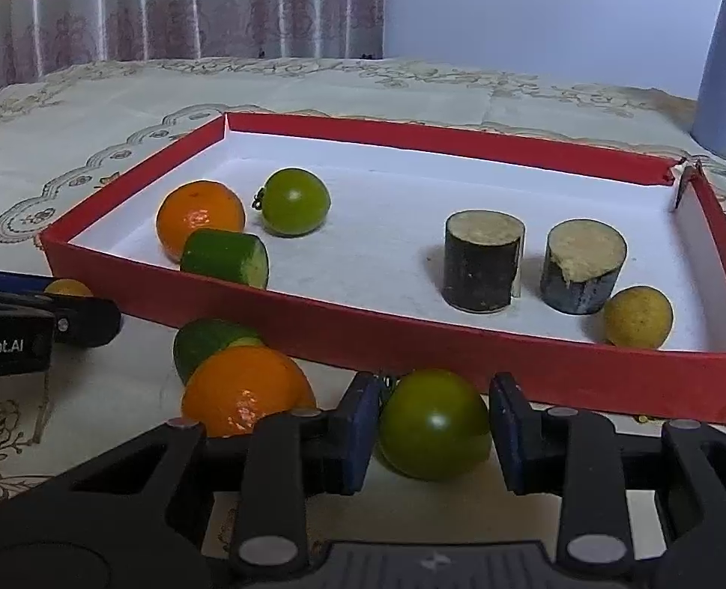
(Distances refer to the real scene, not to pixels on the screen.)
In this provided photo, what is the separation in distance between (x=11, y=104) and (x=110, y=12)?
0.38 m

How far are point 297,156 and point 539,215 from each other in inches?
6.59

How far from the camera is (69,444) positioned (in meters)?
0.18

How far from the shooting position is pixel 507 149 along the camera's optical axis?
33.0cm

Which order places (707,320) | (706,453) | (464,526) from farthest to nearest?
1. (707,320)
2. (464,526)
3. (706,453)

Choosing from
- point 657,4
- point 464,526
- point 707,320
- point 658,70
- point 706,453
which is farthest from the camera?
point 658,70

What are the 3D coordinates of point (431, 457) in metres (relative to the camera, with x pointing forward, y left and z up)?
(0.140, -0.017, -0.042)

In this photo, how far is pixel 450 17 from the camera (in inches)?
47.39

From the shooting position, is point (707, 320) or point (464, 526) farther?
point (707, 320)

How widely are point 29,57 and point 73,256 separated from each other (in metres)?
0.89

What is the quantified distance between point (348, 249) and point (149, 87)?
454mm

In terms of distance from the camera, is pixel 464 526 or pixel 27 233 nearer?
pixel 464 526

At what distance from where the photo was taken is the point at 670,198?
30.7 centimetres

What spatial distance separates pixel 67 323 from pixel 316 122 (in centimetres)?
22.4

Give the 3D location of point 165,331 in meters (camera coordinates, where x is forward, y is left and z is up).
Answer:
(0.231, 0.085, -0.017)

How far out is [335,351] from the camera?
7.96 inches

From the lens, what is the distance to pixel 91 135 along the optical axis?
46.4 cm

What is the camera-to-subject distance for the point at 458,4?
1.17 metres

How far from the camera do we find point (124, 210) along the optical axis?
0.974 ft

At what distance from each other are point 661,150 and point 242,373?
41.1cm

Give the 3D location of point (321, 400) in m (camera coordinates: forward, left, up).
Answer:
(0.197, 0.015, -0.038)

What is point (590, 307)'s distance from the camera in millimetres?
230

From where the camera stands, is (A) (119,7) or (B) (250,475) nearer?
(B) (250,475)
